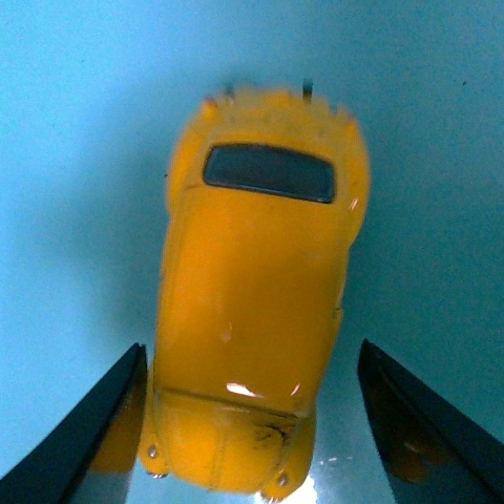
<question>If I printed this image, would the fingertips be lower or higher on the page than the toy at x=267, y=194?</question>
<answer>lower</answer>
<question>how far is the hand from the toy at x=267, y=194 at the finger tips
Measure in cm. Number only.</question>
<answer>3.8</answer>
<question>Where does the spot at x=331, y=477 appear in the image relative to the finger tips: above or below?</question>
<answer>below</answer>
